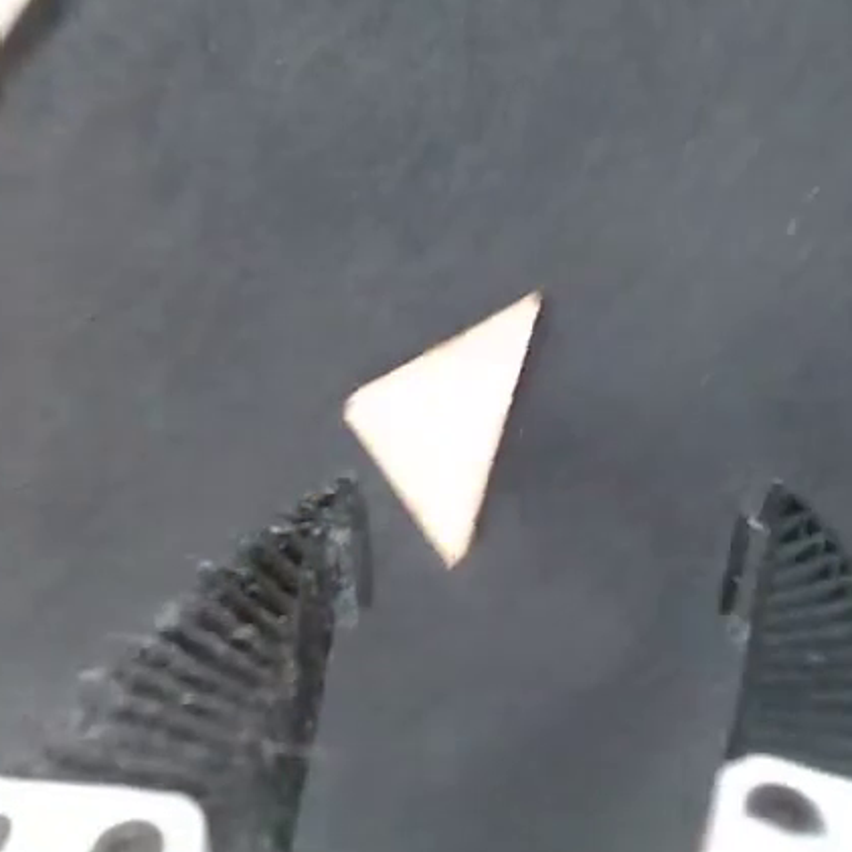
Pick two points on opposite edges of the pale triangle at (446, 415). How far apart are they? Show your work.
True span ≈ 2.7 cm
Edges: (359, 390), (503, 432)
Span in pixels = √((503 − 359)² + (432 − 390)²) = 150 px
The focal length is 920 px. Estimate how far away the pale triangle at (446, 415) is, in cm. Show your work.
Depth = focal length × true span ÷ span in pixels = 920 × 2.7 ÷ 150 = 16.6 cm
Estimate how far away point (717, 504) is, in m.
0.174
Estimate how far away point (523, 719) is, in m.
0.185
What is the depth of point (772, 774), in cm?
7.6
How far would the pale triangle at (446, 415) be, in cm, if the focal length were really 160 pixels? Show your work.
Depth = focal length × true span ÷ span in pixels = 160 × 2.7 ÷ 150 = 2.9 cm
